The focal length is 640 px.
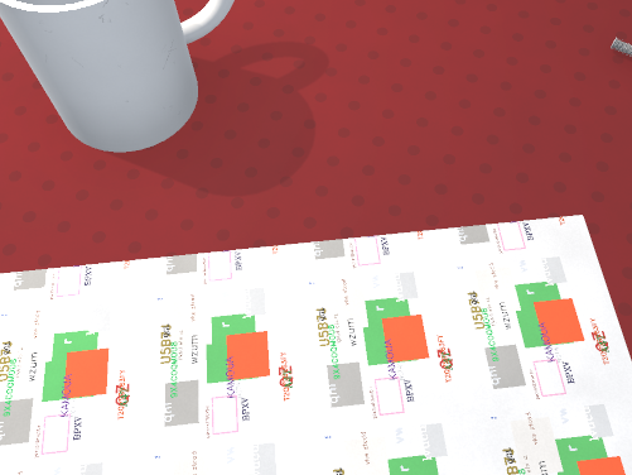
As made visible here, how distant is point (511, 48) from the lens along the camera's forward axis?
32.4 centimetres

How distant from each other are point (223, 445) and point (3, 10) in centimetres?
17.7

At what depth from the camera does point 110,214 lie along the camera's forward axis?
0.936 ft

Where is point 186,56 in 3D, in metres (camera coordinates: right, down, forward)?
(-0.058, -0.082, 0.291)

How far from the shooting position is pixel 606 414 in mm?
237

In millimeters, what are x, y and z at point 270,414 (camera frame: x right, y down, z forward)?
(-17, 67, 242)

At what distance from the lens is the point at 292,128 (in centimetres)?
30.5

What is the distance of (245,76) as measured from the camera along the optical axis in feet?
1.051

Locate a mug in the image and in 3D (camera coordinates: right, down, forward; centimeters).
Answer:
[109,38], at (-7.7, -7.4, 24.3)

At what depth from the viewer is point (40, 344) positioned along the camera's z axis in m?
0.258

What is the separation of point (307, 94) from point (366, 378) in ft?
0.471

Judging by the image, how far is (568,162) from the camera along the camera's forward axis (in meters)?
0.291

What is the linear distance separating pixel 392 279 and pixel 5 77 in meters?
0.218

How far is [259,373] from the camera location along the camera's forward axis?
0.249 meters
